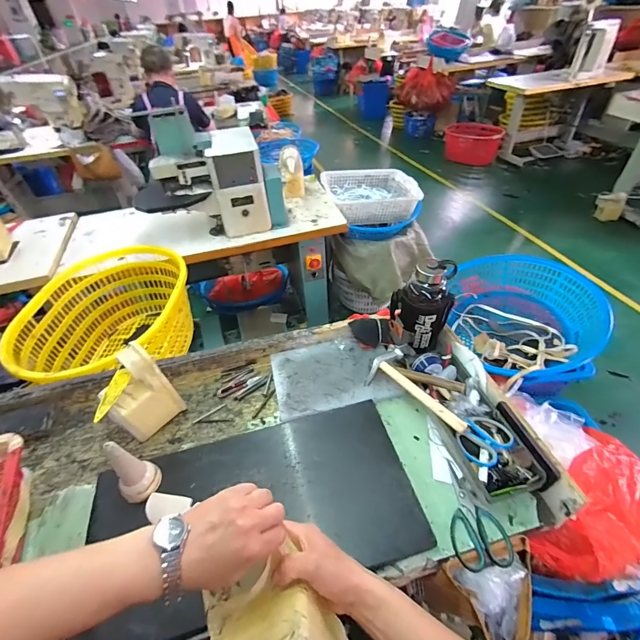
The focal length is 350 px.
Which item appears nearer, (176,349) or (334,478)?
(334,478)

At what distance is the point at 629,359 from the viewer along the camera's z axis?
1.667 metres

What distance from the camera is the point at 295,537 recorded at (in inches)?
14.95

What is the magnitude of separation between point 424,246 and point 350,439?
1.299 m

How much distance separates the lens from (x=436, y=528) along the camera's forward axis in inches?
24.25

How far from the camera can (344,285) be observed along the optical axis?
204.1 cm

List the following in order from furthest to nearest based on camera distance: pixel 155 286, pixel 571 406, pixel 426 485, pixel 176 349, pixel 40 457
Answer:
pixel 155 286
pixel 176 349
pixel 571 406
pixel 40 457
pixel 426 485

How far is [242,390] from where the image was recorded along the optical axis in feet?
2.872

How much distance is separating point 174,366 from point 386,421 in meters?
0.539

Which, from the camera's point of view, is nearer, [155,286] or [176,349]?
[176,349]

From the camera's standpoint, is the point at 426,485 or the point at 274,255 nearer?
the point at 426,485

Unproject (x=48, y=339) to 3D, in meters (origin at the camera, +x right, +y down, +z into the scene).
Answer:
(-0.906, 0.066, 1.151)

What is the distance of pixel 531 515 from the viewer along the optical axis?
2.055 feet

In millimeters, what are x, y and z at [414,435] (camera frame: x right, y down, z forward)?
(207, 252, 754)

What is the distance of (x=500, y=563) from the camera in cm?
57.9

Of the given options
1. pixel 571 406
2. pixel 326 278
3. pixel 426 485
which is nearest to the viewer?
pixel 426 485

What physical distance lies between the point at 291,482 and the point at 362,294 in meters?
1.408

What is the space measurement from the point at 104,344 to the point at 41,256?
1.747 ft

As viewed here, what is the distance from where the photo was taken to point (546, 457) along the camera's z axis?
63.0 cm

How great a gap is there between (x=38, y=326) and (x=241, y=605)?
1.182m

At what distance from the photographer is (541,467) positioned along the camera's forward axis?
2.060 feet

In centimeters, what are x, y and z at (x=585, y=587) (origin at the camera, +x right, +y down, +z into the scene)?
(53.7, 54.0, 69.8)

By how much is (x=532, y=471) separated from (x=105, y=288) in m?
1.481
